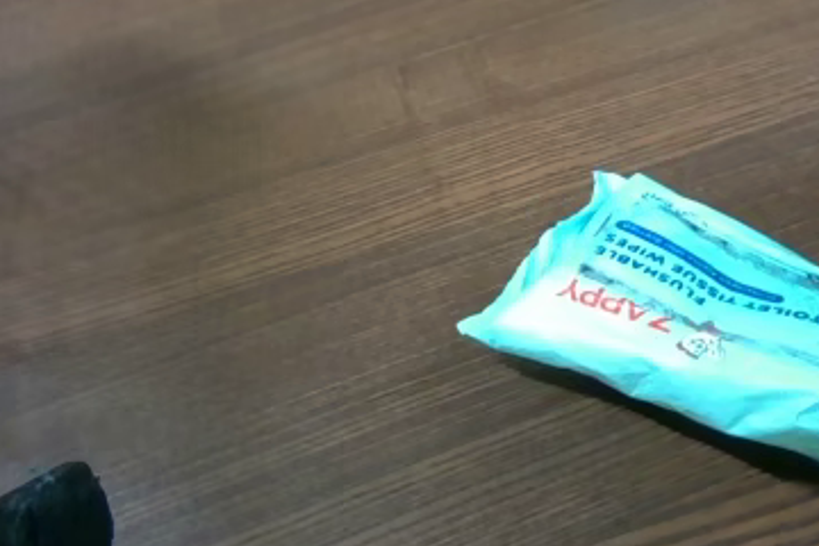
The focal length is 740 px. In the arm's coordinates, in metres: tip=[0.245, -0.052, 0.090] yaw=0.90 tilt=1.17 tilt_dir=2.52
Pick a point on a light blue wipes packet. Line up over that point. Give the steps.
Light blue wipes packet: at (740, 324)
Where the gripper would land: below the image
Error right in the image ≈ 0.056 m
Error up in the image ≈ 0.069 m
Image right, in the arm's axes = (cos(yaw), sin(yaw)) = (cos(0.90), sin(0.90)) = (0.622, 0.783)
Image up, in the arm's axes = (-sin(yaw), cos(yaw)) = (-0.783, 0.622)
Move = error right * image right + error up * image up = 0.056 * (0.622, 0.783) + 0.069 * (-0.783, 0.622) = (-0.019, 0.087) m
New position = tip + move = (0.245, -0.052) + (-0.019, 0.087) = (0.226, 0.035) m
Length of the move = sqrt((-0.019)^2 + 0.087^2) = 0.089 m
Already lined up (within 0.02 m)? 0.089 >= 0.02, so no
